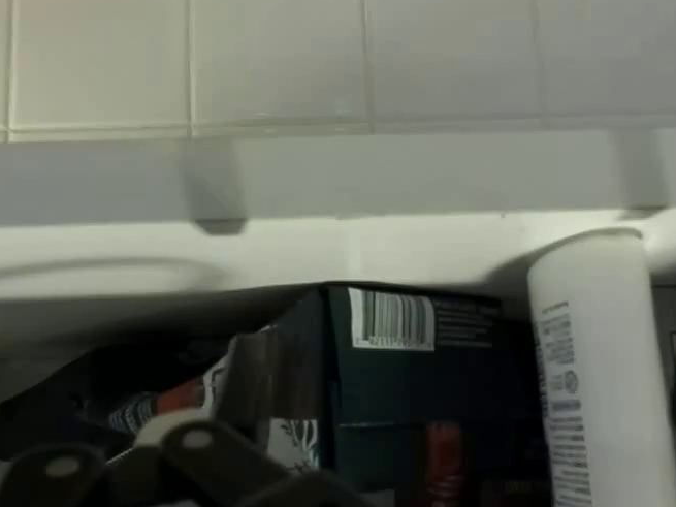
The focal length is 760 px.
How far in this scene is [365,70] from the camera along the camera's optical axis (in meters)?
0.49

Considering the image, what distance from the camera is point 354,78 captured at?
1.590ft

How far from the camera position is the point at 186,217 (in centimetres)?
16.1

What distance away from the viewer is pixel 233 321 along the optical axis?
1.012 feet

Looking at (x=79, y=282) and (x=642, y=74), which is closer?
(x=79, y=282)

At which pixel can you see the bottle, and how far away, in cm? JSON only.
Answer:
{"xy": [604, 384], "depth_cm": 21.0}

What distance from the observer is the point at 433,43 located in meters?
0.49

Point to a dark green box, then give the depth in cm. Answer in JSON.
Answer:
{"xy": [436, 373], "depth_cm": 25.5}

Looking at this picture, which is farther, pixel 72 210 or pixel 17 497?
pixel 72 210

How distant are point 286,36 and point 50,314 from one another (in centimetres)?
28.0

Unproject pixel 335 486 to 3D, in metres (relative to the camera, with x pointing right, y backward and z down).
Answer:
(0.000, -0.096, 0.030)

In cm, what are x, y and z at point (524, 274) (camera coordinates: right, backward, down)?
(5.9, -23.8, 0.7)

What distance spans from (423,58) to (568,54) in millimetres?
95

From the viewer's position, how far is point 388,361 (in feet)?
0.80

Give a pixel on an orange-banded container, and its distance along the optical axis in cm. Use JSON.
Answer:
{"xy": [179, 394], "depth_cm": 25.6}

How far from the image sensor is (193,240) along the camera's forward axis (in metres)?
0.18

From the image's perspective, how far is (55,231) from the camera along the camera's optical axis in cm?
16.5

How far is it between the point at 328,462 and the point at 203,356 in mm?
115

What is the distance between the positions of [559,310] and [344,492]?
137 millimetres
